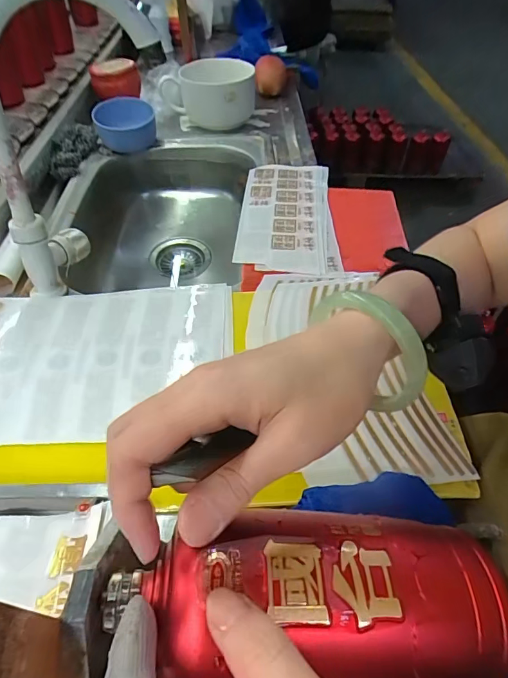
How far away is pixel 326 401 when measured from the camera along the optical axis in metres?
0.174

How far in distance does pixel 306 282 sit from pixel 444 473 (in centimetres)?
25.8

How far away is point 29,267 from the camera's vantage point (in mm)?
458

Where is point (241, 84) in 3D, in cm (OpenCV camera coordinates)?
(-2.4, -49.6, 78.6)

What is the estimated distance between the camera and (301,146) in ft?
2.504

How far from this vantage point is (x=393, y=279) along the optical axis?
0.281 meters

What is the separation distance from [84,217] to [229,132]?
0.362 m

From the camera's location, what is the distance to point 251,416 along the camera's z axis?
0.577 feet

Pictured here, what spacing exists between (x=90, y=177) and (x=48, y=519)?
23.07 inches

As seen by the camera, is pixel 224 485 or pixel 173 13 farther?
pixel 173 13

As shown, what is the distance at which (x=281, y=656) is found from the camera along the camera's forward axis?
13.2 centimetres

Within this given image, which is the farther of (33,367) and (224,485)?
(33,367)

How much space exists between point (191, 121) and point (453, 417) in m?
0.756

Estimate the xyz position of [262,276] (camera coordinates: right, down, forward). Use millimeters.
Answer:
(11, -77, 500)

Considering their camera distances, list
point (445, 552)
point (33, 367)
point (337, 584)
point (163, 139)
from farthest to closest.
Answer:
point (163, 139), point (33, 367), point (445, 552), point (337, 584)

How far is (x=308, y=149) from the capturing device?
0.750 m

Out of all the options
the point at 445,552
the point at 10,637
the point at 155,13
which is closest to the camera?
the point at 10,637

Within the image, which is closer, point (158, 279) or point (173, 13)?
point (158, 279)

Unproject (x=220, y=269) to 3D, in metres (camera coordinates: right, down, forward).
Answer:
(-0.054, -0.112, 0.647)

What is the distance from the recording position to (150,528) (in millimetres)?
164

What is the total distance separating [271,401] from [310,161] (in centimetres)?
65.7

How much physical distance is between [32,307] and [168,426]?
37.5 centimetres

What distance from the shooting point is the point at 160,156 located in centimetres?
79.8
